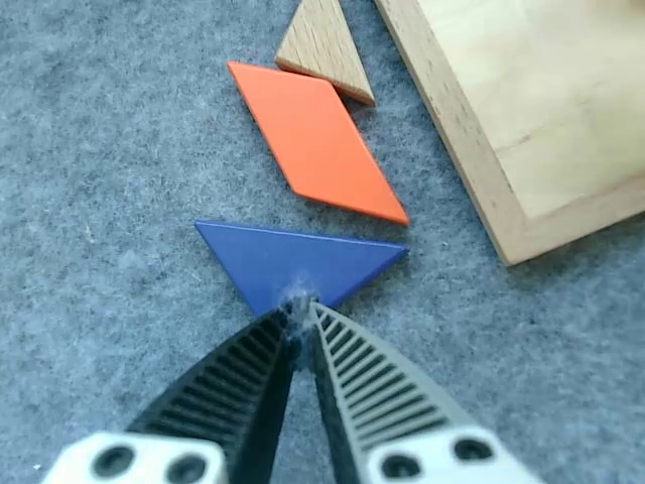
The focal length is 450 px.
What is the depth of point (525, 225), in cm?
12.2
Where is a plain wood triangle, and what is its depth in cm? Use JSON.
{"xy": [318, 47], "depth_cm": 13.8}
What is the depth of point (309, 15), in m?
0.139
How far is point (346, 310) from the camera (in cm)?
13.8
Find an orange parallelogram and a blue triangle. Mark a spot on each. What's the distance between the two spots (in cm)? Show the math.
Orange parallelogram: at (320, 151), depth: about 13.5 cm
Blue triangle: at (274, 266), depth: about 13.4 cm
Difference in the image plane: about 3.7 cm
Depth difference = 13.5 - 13.4 = 0.1 cm
Straight-line distance = sqrt(difference in the image plane^2 + depth difference^2) = sqrt(3.7^2 + 0.1^2) = 3.7 cm
